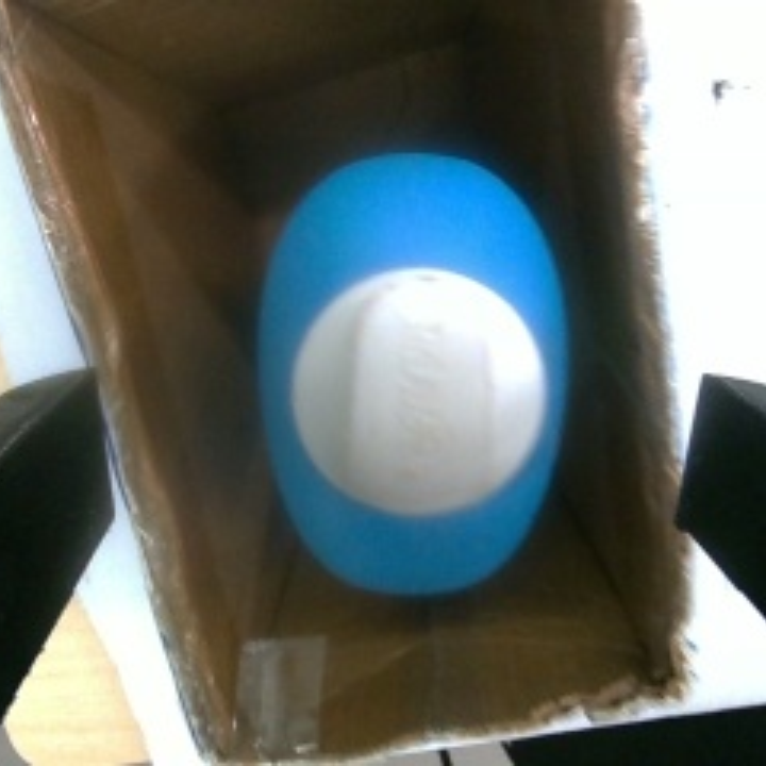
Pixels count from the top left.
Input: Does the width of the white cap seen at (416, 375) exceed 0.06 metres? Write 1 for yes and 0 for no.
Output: 0
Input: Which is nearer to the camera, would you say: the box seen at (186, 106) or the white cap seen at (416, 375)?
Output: white cap
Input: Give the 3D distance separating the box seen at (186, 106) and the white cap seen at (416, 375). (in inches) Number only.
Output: 6.1
